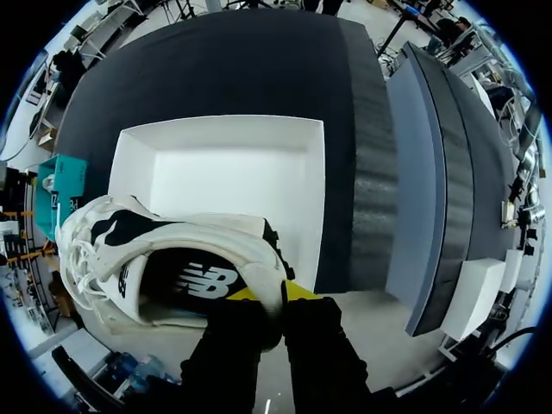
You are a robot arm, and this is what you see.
What's the depth to point <155, 115>?

37.4 cm

What is the distance between the camera and point <249, 163>?

37.7 cm

the depth at point <392, 175>?

38.2 cm

How far is point <292, 210> from point <161, 107>?

45.4 cm

What depth does the camera see the white shoebox seen at <225, 172> at?

37.7 cm

